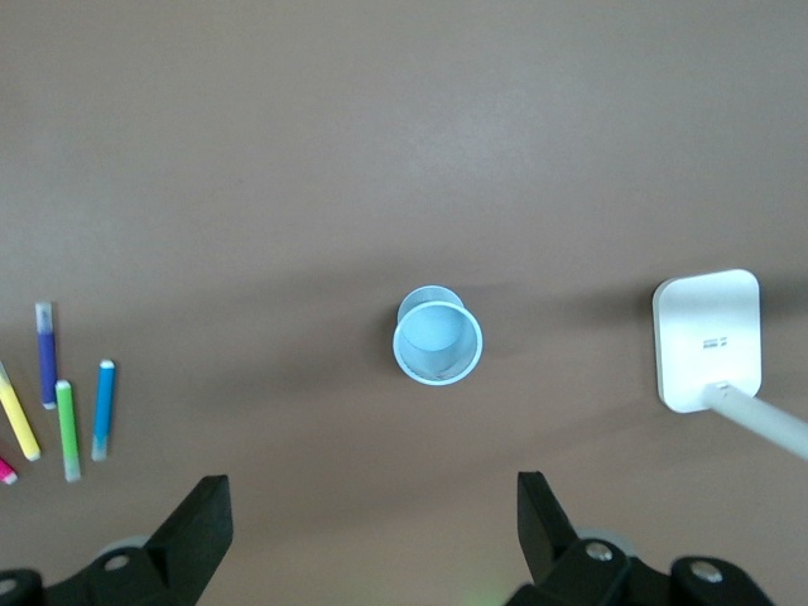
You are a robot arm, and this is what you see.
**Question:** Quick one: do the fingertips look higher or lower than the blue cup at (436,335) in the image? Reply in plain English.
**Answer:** In the image, the fingertips appear lower than the blue cup at (436,335).

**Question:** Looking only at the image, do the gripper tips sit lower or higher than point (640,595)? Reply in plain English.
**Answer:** The gripper tips are higher in the image.

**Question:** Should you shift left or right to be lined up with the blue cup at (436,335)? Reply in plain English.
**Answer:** In the photo, the blue cup at (436,335) is found to the right of the gripper.

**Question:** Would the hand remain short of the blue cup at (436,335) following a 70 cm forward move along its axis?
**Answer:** no

